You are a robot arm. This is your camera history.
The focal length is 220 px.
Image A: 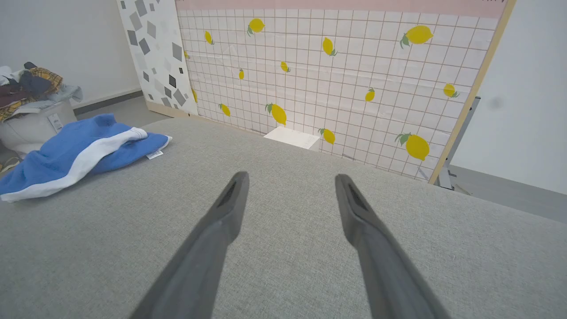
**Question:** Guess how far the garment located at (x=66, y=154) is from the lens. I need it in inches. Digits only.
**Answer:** 13.0

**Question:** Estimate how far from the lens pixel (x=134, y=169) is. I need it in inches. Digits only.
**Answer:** 14.7

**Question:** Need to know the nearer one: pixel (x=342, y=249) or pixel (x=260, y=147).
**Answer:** pixel (x=342, y=249)

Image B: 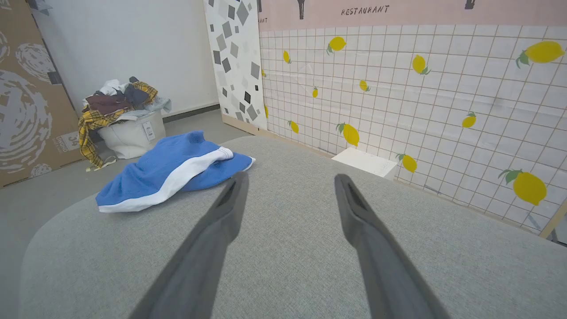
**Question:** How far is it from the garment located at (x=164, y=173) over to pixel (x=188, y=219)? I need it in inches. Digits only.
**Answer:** 3.6

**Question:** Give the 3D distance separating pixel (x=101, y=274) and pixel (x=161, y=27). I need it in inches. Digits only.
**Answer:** 71.7

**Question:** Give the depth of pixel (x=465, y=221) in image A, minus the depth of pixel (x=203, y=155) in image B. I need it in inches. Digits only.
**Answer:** -3.9

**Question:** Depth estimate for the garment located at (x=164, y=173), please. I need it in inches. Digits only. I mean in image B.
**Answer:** 13.9

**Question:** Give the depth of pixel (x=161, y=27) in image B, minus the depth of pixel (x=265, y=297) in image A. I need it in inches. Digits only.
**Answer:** 53.2

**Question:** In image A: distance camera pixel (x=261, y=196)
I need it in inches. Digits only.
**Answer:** 12.5

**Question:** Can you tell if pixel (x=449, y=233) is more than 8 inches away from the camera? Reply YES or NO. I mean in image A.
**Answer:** YES

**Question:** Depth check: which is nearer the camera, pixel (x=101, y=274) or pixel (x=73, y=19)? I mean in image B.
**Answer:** pixel (x=101, y=274)

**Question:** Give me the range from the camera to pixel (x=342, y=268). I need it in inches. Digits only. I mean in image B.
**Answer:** 9.4

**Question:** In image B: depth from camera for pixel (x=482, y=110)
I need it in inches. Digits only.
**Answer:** 24.2

